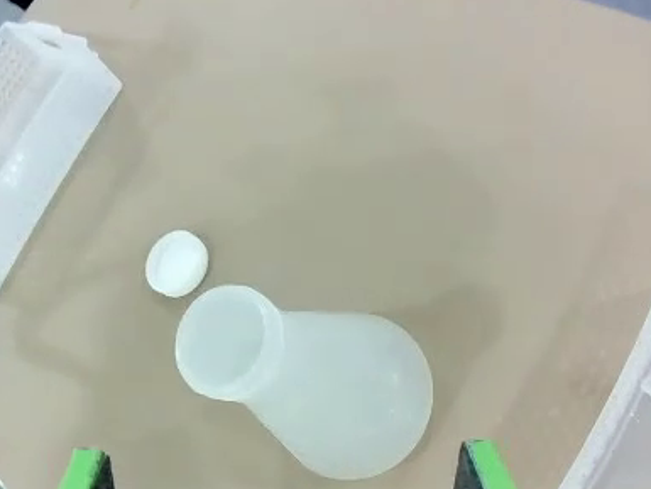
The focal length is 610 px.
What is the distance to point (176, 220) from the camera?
1.651ft

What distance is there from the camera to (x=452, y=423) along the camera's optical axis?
35.8cm

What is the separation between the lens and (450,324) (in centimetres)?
38.1

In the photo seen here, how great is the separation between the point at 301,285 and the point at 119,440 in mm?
192

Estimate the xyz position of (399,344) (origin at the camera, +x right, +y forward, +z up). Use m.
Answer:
(0.045, 0.359, -0.059)

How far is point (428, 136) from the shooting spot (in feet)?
1.438

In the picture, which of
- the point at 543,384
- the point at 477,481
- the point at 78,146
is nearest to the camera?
the point at 477,481

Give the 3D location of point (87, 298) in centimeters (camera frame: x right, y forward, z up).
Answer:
(-21.1, 51.4, -4.6)

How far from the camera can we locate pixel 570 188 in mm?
383

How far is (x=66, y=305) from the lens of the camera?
1.714 ft

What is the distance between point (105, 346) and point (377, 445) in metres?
0.266

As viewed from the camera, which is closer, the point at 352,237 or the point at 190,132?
the point at 352,237

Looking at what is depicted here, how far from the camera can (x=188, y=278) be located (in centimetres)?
46.4

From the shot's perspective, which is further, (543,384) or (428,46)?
(428,46)

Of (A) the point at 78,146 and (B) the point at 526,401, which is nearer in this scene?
(B) the point at 526,401

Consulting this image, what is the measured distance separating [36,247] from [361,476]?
1.324ft

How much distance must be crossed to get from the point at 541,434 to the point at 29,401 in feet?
1.421

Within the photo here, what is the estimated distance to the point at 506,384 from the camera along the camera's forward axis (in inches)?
13.91

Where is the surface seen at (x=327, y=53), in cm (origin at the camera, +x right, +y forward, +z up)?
(0.4, 50.7, 16.3)

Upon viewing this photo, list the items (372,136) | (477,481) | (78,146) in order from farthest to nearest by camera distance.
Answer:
(78,146)
(372,136)
(477,481)

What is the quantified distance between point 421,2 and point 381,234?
0.212 meters

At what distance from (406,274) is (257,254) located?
4.65 inches

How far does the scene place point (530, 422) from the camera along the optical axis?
34.0 centimetres
